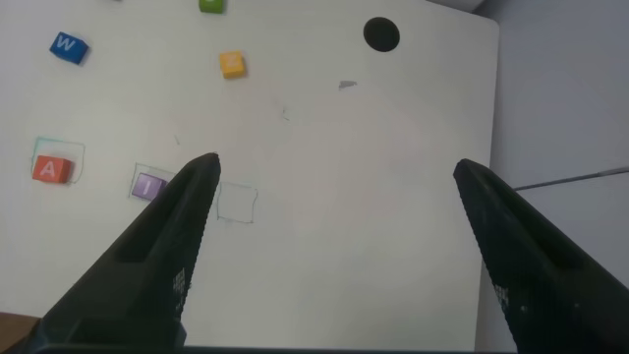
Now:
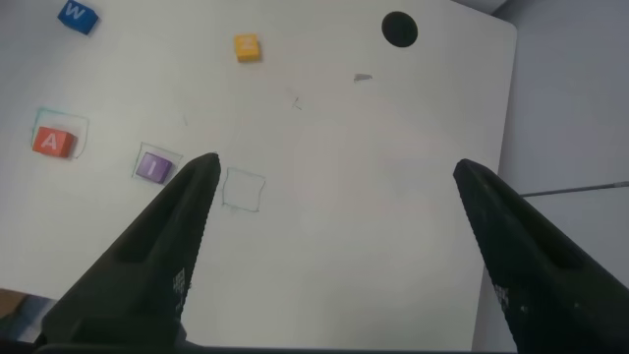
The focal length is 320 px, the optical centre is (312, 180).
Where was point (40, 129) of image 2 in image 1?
[39, 157]
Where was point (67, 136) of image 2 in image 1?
[64, 162]
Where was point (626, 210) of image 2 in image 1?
[614, 198]
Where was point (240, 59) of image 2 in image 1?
[226, 76]
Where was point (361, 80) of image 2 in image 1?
[346, 87]
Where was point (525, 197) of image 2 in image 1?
[519, 191]
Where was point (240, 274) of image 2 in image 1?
[238, 286]
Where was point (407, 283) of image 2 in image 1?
[405, 285]
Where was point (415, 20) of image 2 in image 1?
[396, 24]
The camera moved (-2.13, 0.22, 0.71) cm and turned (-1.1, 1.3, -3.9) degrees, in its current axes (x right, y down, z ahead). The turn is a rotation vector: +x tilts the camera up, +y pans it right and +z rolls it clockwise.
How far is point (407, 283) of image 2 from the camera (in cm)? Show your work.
Match in image 1: (405, 285)
Lens distortion: small
Without the rotation = (405, 285) rotated by (1.1, -1.3, 3.9) degrees = (390, 283)
Shift in x = 390 - 407 = -17 px
Pixels from centre = 390 - 312 = 78 px
Depth = (focal length * move right - pixels from centre * move ahead) / shift = (320 * (-2.13) - 78 * 0.71) / (-17) = (-681.6 - 55.38) / (-17) = -736.98 / (-17) = 43.4 cm
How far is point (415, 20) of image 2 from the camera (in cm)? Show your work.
Match in image 1: (396, 24)
Lens distortion: small
Without the rotation = (396, 24) rotated by (1.1, -1.3, 3.9) degrees = (400, 23)
Shift in x = 400 - 415 = -15 px
Pixels from centre = 400 - 312 = 88 px
Depth = (focal length * move right - pixels from centre * move ahead) / shift = (320 * (-2.13) - 88 * 0.71) / (-15) = (-681.6 - 62.48) / (-15) = -744.08 / (-15) = 49.6 cm
